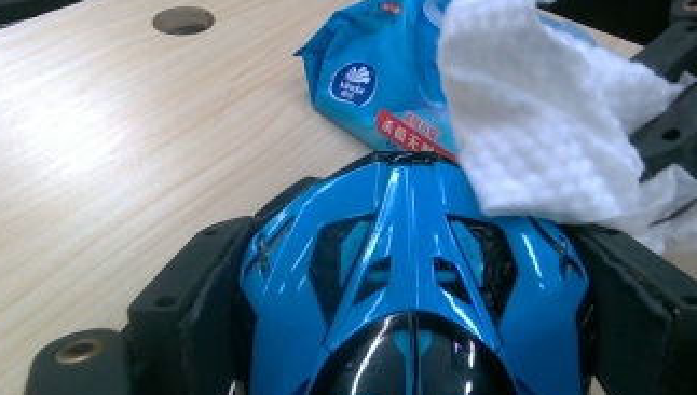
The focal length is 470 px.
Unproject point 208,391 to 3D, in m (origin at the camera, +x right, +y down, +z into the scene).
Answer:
(-0.022, 0.031, 0.073)

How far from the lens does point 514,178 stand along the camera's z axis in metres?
0.081

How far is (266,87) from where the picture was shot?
1.115ft

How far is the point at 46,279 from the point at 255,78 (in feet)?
0.627

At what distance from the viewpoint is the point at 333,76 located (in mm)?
305

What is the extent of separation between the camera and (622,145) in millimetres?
84

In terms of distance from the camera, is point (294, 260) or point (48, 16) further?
point (48, 16)

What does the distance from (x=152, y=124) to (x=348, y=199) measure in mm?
257

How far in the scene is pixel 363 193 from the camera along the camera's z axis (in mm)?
83

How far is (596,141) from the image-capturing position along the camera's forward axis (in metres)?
0.076

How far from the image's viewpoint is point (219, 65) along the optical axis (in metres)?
0.354

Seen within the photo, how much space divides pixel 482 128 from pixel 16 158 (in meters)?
0.288

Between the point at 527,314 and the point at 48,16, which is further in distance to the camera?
the point at 48,16

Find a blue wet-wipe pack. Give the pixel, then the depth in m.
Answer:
(378,65), 0.283 m

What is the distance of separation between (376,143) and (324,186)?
206mm

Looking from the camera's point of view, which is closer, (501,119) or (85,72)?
(501,119)

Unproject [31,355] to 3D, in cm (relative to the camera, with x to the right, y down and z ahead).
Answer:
(-13.3, 6.6, 19.7)

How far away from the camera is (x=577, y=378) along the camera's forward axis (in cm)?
7.3
